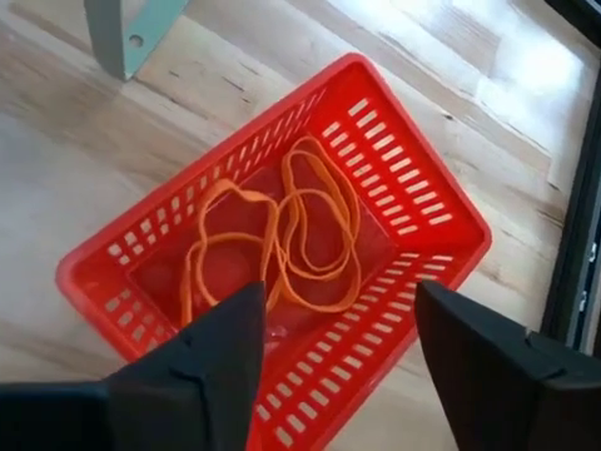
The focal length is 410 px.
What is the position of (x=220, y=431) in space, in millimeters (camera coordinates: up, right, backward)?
(-34, -13, -68)

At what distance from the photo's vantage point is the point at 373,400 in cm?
22.7

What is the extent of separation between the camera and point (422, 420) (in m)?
0.237

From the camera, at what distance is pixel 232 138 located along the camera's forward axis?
0.511 ft

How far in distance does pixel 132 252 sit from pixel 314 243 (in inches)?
3.64

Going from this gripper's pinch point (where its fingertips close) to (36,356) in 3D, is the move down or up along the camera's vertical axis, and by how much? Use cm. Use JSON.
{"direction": "down", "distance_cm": 3.7}

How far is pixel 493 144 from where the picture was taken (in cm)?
28.2

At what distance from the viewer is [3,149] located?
17.8 centimetres

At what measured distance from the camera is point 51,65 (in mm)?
189

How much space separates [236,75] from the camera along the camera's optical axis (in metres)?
0.220

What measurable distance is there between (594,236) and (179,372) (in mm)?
319

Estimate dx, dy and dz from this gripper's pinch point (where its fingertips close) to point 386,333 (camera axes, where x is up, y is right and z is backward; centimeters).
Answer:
(-3.1, 2.6, -7.4)

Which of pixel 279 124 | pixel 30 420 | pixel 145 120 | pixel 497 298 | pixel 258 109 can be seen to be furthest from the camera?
pixel 497 298

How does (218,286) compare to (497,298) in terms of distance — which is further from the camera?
(497,298)

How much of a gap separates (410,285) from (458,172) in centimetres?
10.5

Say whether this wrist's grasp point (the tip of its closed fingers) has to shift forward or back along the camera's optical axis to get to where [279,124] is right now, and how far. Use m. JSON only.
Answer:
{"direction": "forward", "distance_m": 0.066}

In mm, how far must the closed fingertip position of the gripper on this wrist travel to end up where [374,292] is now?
113

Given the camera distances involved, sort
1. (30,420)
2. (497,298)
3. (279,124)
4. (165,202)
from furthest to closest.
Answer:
(497,298), (279,124), (165,202), (30,420)

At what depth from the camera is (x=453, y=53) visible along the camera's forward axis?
0.912 feet

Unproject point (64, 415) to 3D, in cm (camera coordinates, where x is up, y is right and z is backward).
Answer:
(-1.7, -2.1, -3.6)

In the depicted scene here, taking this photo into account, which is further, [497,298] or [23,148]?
[497,298]

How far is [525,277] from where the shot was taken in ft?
0.914

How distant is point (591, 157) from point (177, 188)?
31.1 cm

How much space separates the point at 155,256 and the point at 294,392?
0.090 meters

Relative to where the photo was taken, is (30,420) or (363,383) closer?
(30,420)

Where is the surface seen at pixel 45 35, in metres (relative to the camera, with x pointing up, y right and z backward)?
(0.088, -0.118, -0.189)

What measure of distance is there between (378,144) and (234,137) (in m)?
0.081
